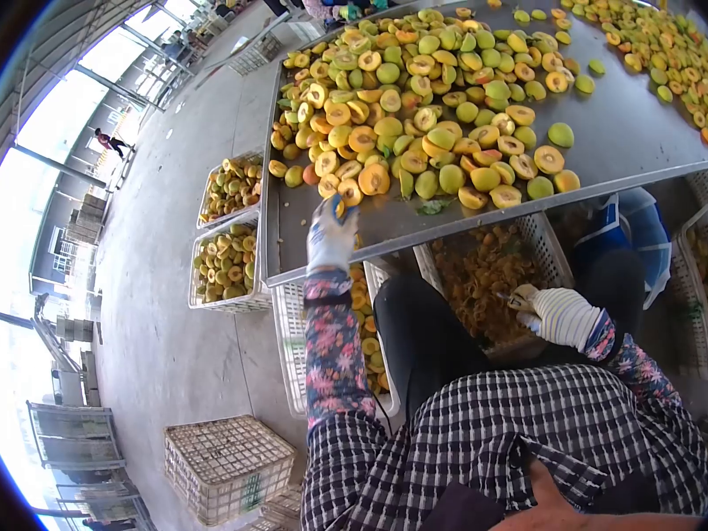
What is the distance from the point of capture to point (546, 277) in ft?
2.162

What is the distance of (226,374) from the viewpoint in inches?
52.93

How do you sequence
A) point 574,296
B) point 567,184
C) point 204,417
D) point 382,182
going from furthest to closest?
1. point 204,417
2. point 382,182
3. point 567,184
4. point 574,296

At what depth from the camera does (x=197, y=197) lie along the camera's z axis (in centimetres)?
213.3

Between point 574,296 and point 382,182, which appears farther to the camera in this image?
point 382,182

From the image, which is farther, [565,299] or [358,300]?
[358,300]

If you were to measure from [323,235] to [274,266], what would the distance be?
308 mm

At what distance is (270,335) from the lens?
122.8 cm

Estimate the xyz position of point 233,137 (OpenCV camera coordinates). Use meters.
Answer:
(-1.074, -1.118, 2.044)

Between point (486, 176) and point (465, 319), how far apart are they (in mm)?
471

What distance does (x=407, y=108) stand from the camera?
24.35 inches

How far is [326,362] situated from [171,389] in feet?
6.814

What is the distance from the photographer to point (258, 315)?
1320mm

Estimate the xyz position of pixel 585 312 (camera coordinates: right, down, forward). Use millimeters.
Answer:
(318, 63, 272)

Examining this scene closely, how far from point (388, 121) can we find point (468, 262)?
541 millimetres

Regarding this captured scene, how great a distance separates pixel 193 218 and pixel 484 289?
2285 mm

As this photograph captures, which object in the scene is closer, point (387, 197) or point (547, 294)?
point (547, 294)

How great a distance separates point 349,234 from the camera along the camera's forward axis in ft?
1.511

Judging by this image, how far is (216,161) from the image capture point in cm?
209.6

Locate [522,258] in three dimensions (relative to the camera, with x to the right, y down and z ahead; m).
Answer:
(0.540, -0.025, 0.759)

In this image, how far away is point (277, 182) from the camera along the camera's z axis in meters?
0.805

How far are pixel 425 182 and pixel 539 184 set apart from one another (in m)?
0.243

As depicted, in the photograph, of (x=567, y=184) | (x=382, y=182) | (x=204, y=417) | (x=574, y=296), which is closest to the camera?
(x=574, y=296)
